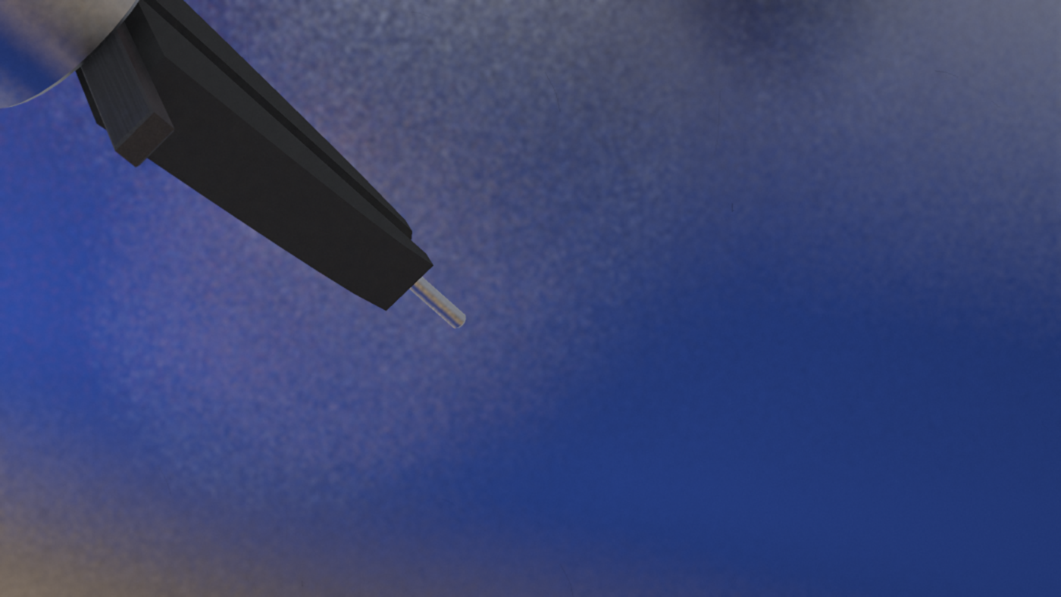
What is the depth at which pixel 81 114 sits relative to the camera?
67.0cm

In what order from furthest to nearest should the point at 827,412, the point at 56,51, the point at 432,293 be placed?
the point at 827,412 → the point at 432,293 → the point at 56,51

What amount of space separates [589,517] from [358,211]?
211mm

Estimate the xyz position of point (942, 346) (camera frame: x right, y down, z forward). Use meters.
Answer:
(0.107, 0.012, 0.548)

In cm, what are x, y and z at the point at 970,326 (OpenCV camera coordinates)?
(11.3, 0.7, 54.2)

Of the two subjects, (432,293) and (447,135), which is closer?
(432,293)

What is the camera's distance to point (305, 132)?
0.460 meters

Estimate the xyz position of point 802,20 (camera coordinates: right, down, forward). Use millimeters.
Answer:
(69, -71, 536)

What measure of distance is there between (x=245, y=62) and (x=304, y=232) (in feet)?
0.169

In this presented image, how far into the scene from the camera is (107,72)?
0.386 metres

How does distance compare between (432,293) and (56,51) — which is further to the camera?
(432,293)

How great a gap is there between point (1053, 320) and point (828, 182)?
0.067 m

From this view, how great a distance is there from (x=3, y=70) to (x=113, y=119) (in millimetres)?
33

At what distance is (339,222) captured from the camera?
43.7 centimetres

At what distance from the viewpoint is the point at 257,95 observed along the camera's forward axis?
447mm

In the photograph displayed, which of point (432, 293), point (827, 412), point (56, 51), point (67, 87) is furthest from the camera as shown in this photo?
point (67, 87)

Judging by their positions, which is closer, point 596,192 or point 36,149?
point 596,192

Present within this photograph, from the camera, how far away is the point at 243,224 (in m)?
0.652

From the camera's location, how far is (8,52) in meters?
0.390

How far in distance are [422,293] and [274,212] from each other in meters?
0.060

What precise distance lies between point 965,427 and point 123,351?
0.941 ft

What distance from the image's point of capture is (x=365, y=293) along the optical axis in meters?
0.457

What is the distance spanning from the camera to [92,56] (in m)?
0.394
